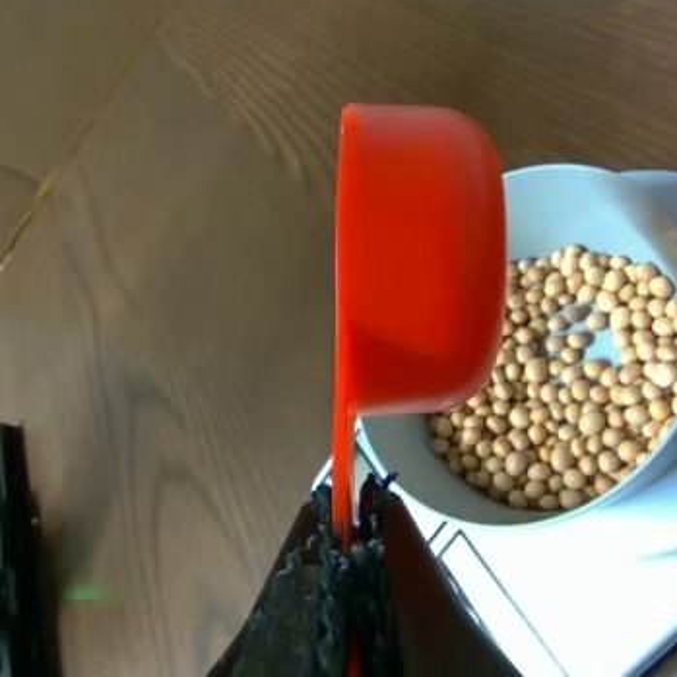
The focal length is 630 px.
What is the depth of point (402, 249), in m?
0.10
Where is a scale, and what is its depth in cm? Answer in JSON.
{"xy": [654, 557], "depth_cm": 19.9}
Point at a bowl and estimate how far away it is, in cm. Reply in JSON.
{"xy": [571, 202], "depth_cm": 21.6}
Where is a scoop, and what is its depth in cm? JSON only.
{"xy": [421, 194], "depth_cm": 10.7}
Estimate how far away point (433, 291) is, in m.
0.11
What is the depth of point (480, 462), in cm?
22.2
